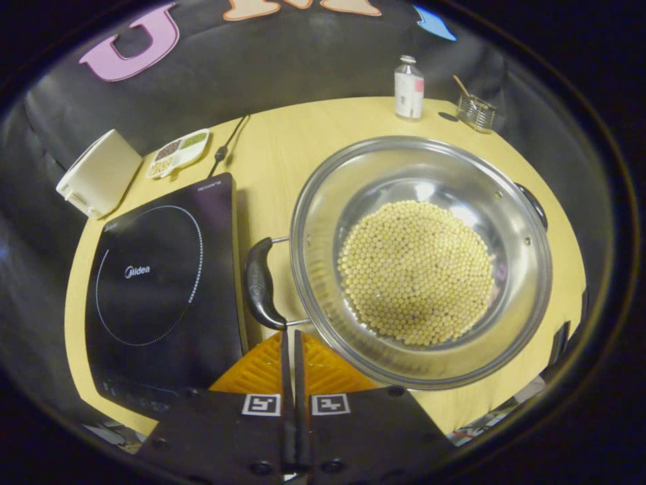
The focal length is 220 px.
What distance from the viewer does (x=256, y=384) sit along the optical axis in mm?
75

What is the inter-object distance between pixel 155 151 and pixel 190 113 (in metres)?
0.167

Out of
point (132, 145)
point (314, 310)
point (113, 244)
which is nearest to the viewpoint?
point (314, 310)

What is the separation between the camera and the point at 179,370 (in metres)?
0.135

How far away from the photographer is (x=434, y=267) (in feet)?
0.748

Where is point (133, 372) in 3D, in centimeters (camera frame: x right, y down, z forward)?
(-20.0, 16.6, 12.5)

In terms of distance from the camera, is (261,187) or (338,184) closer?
(338,184)

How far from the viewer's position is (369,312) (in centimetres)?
21.2

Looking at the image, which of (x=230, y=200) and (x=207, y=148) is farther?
(x=207, y=148)

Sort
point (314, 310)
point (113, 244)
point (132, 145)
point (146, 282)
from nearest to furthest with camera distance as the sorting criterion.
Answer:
point (314, 310)
point (146, 282)
point (113, 244)
point (132, 145)

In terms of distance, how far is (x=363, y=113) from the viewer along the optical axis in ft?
1.355

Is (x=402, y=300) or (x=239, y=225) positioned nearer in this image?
(x=402, y=300)

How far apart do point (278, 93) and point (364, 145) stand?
0.385 metres

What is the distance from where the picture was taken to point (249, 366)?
90 mm

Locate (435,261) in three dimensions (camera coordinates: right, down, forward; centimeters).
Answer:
(13.3, 2.4, 23.1)

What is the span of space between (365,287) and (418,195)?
0.151 meters

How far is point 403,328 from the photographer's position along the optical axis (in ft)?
0.652

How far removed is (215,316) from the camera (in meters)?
0.167

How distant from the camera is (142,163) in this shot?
41.4 cm

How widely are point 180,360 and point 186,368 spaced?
0.011 m

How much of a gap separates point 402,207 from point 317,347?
0.218 metres

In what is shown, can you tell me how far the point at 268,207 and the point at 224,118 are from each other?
0.387m

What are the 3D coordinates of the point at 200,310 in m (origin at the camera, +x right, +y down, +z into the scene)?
(-0.111, 0.073, 0.169)
